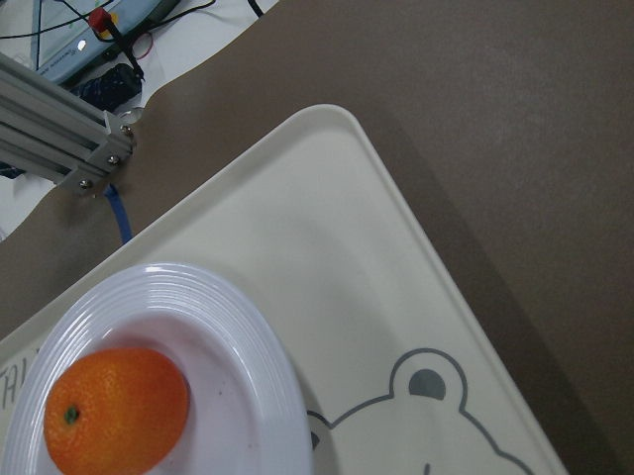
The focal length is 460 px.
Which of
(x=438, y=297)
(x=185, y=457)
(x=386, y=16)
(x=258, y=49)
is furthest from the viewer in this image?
(x=258, y=49)

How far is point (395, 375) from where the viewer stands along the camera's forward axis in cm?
21.9

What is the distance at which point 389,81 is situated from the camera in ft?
0.88

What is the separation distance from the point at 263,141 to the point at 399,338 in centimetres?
14.8

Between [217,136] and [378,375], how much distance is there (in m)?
0.20

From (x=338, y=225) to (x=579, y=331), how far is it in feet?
0.42

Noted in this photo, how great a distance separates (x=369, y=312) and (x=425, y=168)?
8.1 centimetres

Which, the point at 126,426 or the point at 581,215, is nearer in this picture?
the point at 581,215

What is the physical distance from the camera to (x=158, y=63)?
22.70 inches

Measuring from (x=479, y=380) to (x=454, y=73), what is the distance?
160mm

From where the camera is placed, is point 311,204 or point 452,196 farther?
point 311,204

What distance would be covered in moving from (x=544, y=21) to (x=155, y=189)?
27.1 centimetres

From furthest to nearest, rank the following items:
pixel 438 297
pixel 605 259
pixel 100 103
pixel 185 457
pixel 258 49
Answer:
1. pixel 100 103
2. pixel 258 49
3. pixel 185 457
4. pixel 438 297
5. pixel 605 259

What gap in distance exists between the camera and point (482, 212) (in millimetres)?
222

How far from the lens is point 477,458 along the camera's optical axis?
0.19 metres

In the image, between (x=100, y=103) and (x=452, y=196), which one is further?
(x=100, y=103)

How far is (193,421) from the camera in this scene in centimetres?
25.8

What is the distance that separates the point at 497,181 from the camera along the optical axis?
0.730 ft

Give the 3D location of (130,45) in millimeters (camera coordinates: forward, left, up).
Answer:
(613, 252, 256)

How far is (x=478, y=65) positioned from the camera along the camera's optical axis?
24.4 centimetres

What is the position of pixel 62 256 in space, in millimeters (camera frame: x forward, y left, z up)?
(375, 209, -17)

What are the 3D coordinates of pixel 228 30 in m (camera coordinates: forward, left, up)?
(0.526, 0.103, 0.237)

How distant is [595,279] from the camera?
0.19 metres
